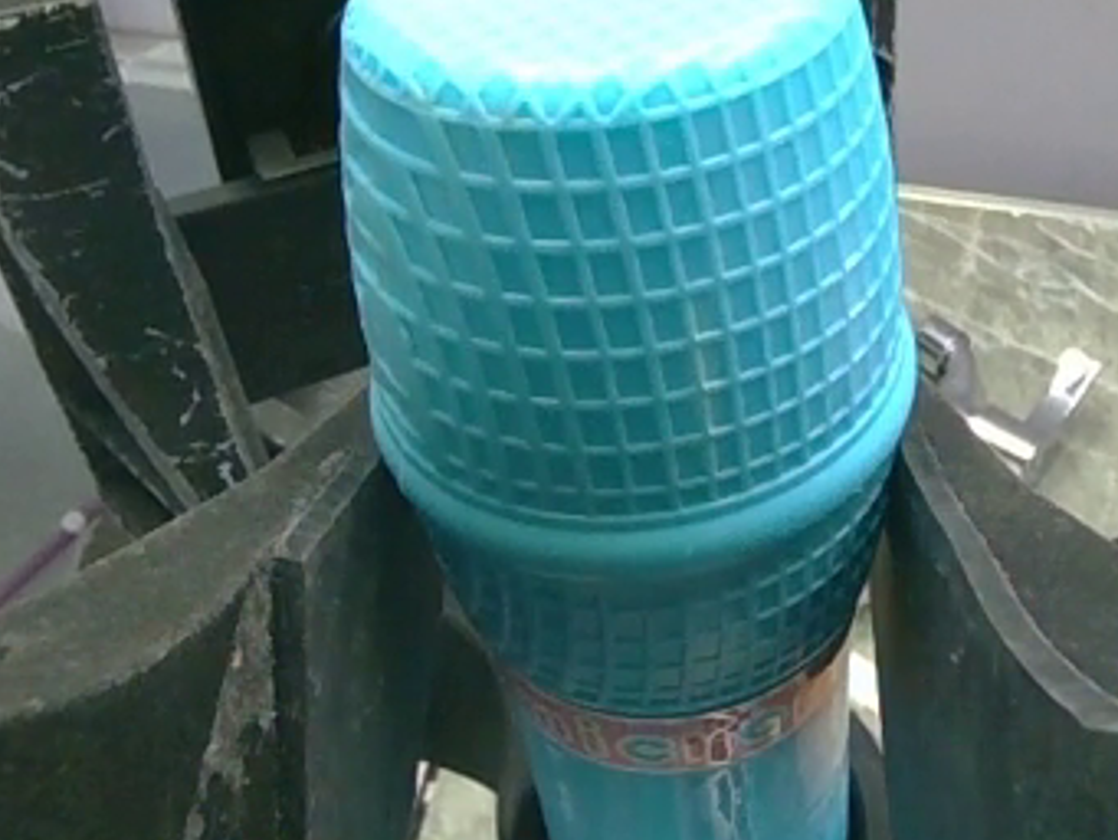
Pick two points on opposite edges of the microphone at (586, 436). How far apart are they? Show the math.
Actual size ≈ 4.1 cm
Opposite edges: (389, 461), (913, 397)
Size in pixels = sqrt((913 - 389)^2 + (461 - 397)^2) = 528 px
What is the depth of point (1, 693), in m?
0.064
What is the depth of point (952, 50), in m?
0.688
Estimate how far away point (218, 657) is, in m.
0.078
